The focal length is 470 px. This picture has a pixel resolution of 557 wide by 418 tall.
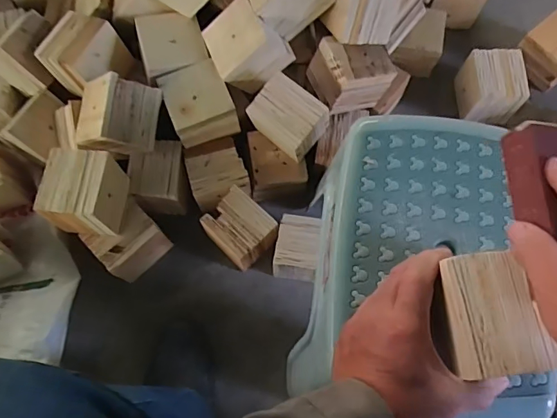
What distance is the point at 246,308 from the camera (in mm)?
762

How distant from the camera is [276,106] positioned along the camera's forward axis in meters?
0.672

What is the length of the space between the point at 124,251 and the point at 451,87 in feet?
2.148

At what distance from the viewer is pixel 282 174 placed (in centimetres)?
75.5

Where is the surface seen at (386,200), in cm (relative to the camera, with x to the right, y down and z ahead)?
(11.2, -0.8, 48.5)

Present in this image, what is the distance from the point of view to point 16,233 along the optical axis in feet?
2.614

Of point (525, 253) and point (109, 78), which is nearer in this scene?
point (525, 253)

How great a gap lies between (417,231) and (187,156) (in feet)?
1.365

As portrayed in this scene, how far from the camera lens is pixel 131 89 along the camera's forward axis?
68.3 cm

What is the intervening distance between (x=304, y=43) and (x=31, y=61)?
448 millimetres

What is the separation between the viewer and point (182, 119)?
696 mm

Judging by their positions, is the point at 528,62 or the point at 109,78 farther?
the point at 528,62

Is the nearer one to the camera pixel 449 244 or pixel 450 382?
pixel 450 382

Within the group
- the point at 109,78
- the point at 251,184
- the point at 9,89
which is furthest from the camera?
the point at 9,89

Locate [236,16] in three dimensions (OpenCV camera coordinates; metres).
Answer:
(-0.063, -0.289, 0.705)

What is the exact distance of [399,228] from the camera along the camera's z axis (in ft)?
1.564

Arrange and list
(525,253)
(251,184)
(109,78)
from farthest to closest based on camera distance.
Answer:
1. (251,184)
2. (109,78)
3. (525,253)

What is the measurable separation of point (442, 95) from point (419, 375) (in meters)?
0.661

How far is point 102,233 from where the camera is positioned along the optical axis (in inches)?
27.66

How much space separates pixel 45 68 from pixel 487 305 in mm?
740

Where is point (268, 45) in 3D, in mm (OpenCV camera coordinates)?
(-15, -239, 688)

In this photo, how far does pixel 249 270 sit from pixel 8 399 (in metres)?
0.531

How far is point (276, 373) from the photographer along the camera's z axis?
721mm
